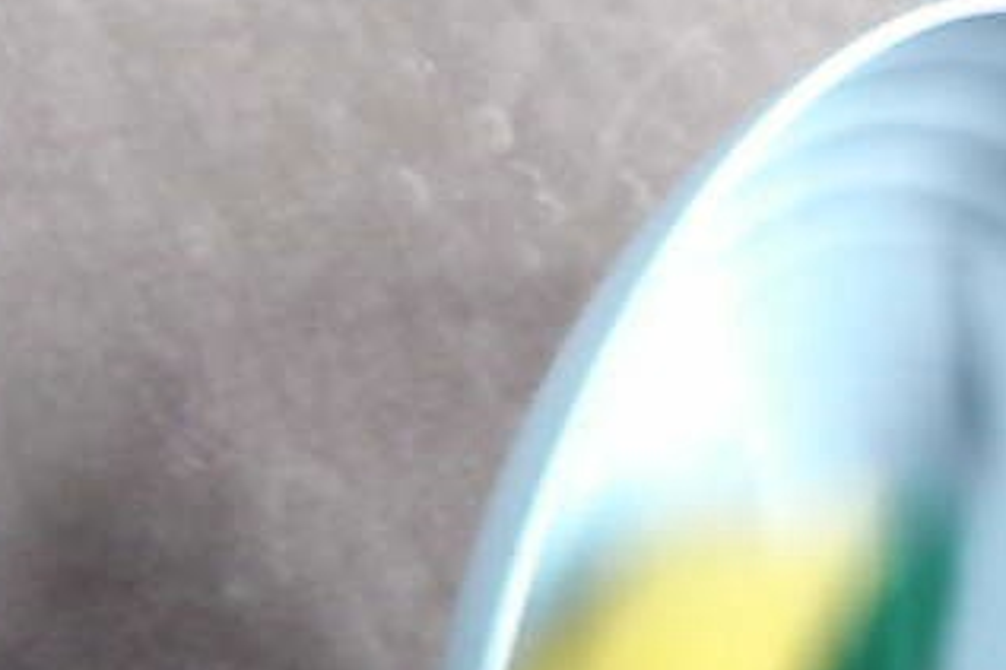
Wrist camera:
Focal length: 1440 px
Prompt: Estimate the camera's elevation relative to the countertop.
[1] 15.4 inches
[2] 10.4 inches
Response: 2

